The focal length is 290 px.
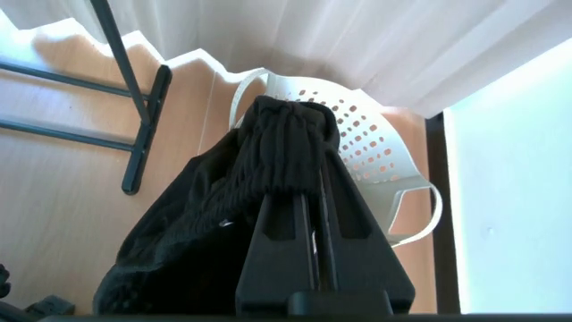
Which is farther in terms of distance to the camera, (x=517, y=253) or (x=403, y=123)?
(x=403, y=123)

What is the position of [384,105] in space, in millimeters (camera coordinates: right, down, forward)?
(371, -213, 1093)

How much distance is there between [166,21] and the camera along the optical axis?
2.520 ft

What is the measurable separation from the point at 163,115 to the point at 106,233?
1.202ft

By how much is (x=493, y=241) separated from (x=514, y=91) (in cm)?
43.1

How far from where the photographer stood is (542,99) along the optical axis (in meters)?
0.751

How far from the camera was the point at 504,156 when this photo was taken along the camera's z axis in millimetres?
825

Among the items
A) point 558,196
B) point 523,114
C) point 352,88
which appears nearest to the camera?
point 558,196

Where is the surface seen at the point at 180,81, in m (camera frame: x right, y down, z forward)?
(-0.342, -0.257, 0.929)

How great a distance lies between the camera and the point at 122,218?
768 mm

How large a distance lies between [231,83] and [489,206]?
2.901 ft

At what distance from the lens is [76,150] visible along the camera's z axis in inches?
30.90

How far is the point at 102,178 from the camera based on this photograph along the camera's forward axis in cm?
78.3

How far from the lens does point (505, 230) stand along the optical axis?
788mm

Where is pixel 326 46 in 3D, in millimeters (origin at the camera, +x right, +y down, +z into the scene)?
(112, -322, 807)

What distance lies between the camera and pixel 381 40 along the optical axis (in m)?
0.782

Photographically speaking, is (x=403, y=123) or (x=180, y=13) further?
(x=403, y=123)

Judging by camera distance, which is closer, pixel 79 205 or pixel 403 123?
pixel 79 205

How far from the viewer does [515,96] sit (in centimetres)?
82.2

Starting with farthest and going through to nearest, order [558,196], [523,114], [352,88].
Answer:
[352,88] > [523,114] > [558,196]

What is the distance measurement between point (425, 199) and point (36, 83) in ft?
4.276

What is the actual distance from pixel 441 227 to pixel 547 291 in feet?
1.126

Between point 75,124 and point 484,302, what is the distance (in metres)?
1.258
